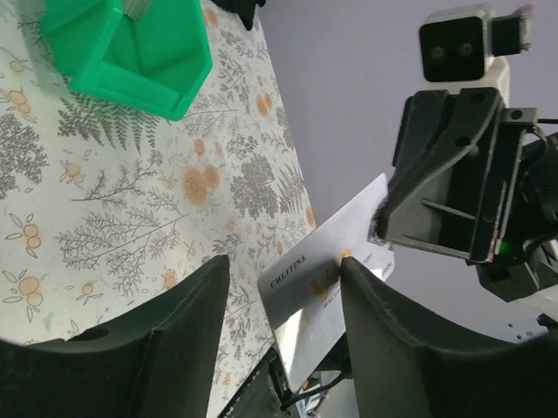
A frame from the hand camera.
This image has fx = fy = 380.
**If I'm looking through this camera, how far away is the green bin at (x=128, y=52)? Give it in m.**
0.378 metres

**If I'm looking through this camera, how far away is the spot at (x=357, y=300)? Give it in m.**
0.108 metres

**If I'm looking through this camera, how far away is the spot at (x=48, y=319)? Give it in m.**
0.253 metres

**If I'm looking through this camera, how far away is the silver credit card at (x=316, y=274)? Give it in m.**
0.141 metres

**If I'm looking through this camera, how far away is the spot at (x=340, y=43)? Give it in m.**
0.741 metres

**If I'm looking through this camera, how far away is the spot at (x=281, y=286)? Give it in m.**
0.129 metres

